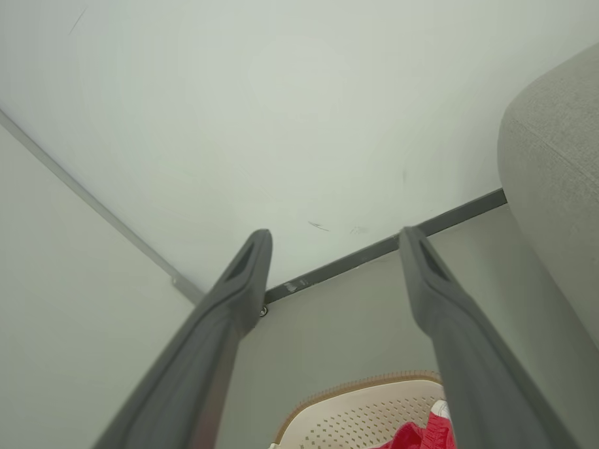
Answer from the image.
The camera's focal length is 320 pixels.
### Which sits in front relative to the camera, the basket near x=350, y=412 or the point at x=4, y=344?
basket near x=350, y=412

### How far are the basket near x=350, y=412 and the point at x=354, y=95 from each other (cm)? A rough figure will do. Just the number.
61

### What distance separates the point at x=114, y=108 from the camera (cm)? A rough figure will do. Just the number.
78

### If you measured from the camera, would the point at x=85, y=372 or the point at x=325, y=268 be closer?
point at x=85, y=372

